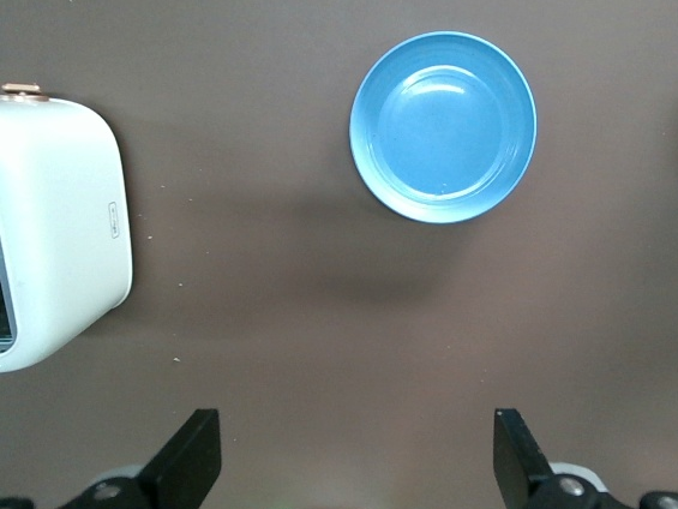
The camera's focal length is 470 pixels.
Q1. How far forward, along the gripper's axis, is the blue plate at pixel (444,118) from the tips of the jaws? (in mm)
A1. Approx. 358 mm.

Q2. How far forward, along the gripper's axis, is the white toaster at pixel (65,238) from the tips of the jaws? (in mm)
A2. Approx. 241 mm.

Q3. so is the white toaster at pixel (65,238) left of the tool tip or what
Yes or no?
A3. yes

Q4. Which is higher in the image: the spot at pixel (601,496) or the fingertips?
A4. The fingertips.

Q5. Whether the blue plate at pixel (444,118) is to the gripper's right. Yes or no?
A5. yes

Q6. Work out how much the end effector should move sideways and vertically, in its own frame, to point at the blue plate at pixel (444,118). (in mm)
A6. Right: 71 mm and up: 167 mm.

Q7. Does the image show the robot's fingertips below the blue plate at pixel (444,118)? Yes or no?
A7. Yes.

